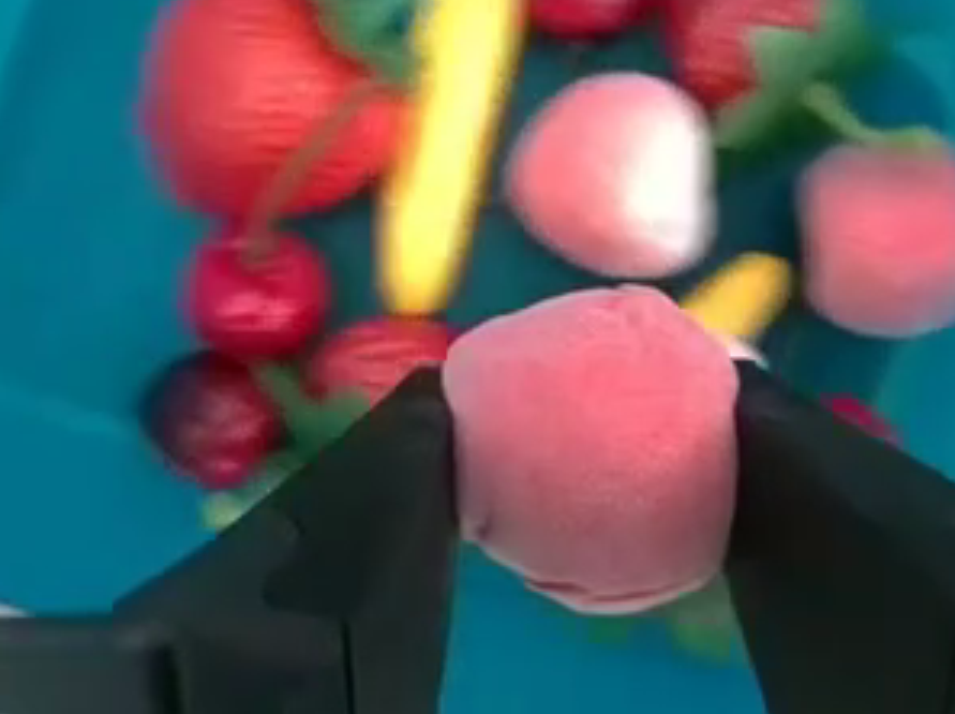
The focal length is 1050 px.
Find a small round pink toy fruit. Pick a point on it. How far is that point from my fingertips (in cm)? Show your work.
Where the fingertips would meet: pixel (580, 411), depth ≈ 11.0 cm
Small round pink toy fruit: pixel (612, 159), depth ≈ 15.4 cm
Forward = object depth - fingertip depth = 15.4 - 11.0 = 4.4 cm
Right of the fingertips ≈ 0.9 cm
Down from the fingertips ≈ -2.9 cm
Straight-line distance = √(forward² + right² + down²) = √(4.4² + 0.9² + (-2.9)²) = 5.3 cm
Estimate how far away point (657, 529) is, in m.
0.091
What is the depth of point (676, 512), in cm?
9.1
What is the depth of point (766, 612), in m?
0.087
